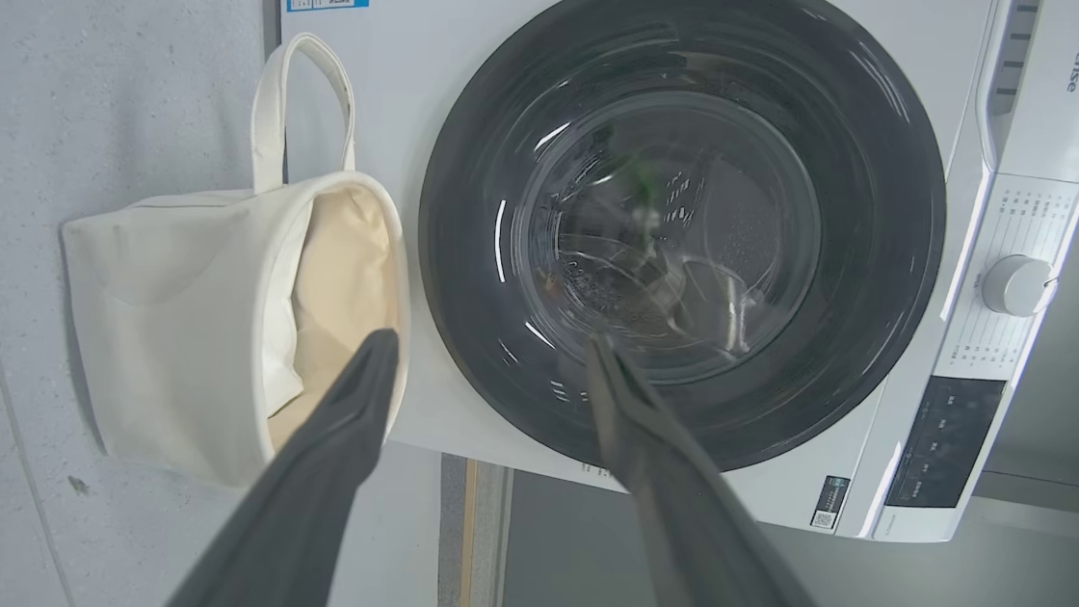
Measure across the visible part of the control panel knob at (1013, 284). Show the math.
Real size ≈ 5.7 cm
Edge pixels: (1005, 313), (1023, 255)
Apparent size = √((1023 − 1005)² + (313 − 255)²) = 61 px
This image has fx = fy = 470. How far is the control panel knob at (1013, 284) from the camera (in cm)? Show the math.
Depth = focal length × real size ÷ apparent size = 470 × 5.7 ÷ 61 = 43.9 cm
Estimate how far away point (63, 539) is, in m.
0.418
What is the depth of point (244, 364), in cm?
34.1
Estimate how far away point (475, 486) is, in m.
1.537
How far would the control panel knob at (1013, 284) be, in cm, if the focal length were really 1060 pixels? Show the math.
Depth = focal length × real size ÷ apparent size = 1060 × 5.7 ÷ 61 = 99.0 cm
